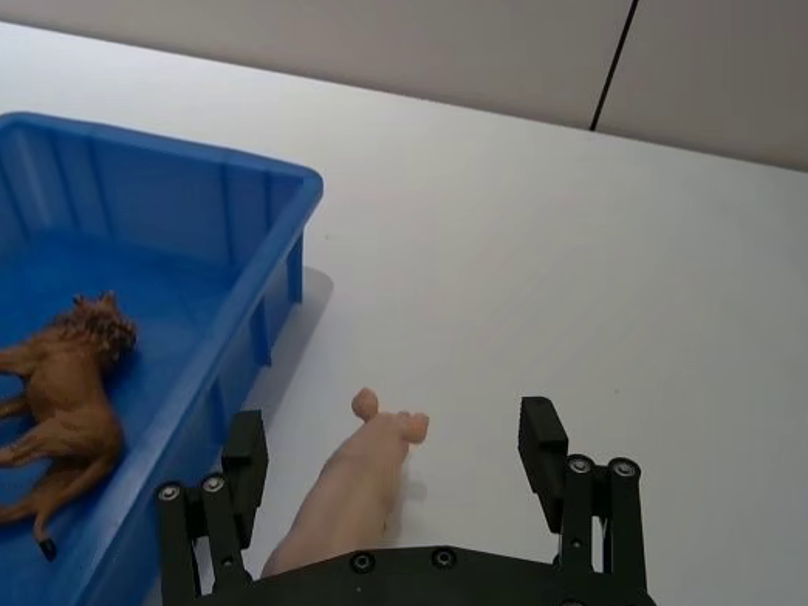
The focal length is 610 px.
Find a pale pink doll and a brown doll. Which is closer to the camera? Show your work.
Pale pink doll: at (349, 475), depth ~ 20.6 cm
Brown doll: at (53, 399), depth ~ 23.7 cm
Comparison: 20.6 < 23.7
Answer: pale pink doll
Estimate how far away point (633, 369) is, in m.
0.320
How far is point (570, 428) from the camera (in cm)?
28.9
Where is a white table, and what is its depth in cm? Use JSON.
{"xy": [626, 296], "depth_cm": 36.4}
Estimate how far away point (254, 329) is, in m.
0.269
